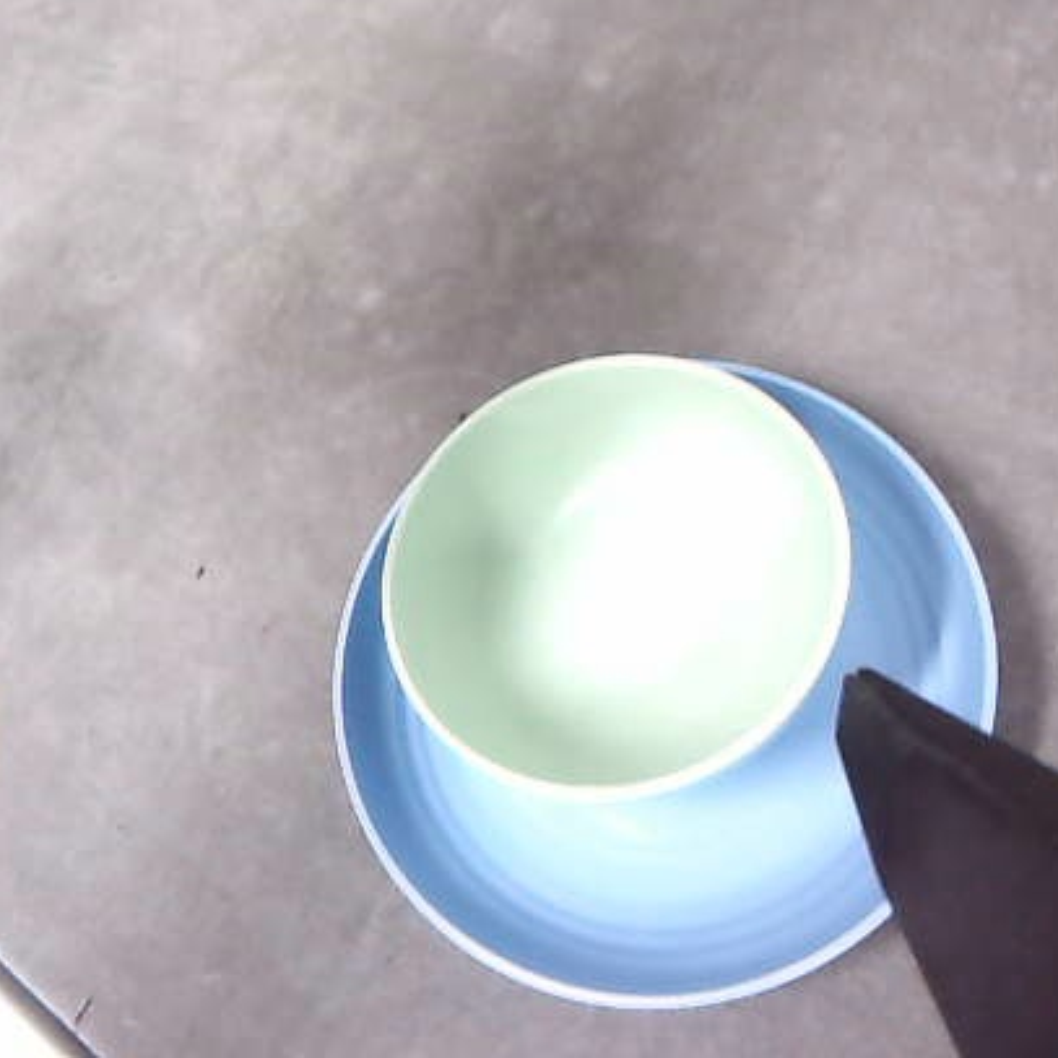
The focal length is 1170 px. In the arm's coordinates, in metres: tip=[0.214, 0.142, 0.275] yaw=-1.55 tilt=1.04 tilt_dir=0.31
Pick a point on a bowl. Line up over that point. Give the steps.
Bowl: pixel (619, 570)
Spot straight below the gripper: (823, 1037)
Gap right in the image: about -0.036 m
Gap up in the image: about 0.140 m
Image right, in the arm's axes = (cos(yaw), sin(yaw)) = (cos(-1.55), sin(-1.55)) = (0.021, -1.000)
Image up, in the arm's axes = (-sin(yaw), cos(yaw)) = (1.000, 0.021)
Move = gap right * image right + gap up * image up = -0.036 * (0.021, -1.000) + 0.140 * (1.000, 0.021) = (0.139, 0.039) m
Target = tip + move = (0.214, 0.142) + (0.139, 0.039) = (0.353, 0.181) m
Length of the move = sqrt(0.139^2 + 0.039^2) = 0.144 m
Already lined up (within 0.02 m)? 0.144 >= 0.02, so no
